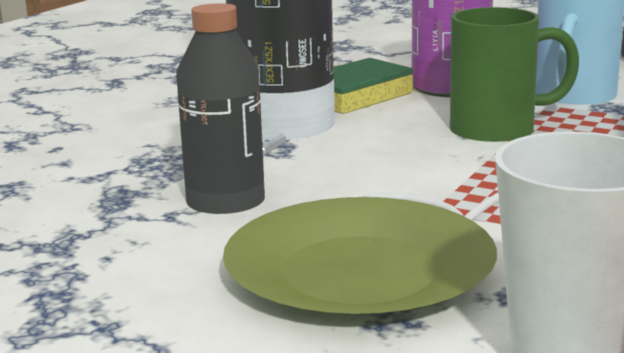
Q: I'd like the distance from the camera to the point at [618, 279].
A: around 49 cm
Q: If you measured straight from the sponge at [369, 84] to the point at [527, 190] with a ruler, what would you get?
A: around 48 cm
Q: Which is farther from the spot the photo was taken from, the sponge at [369, 84] or the plate at [360, 254]?
A: the sponge
Q: How far does the camera sit from the mug at [593, 45]?
A: around 93 cm
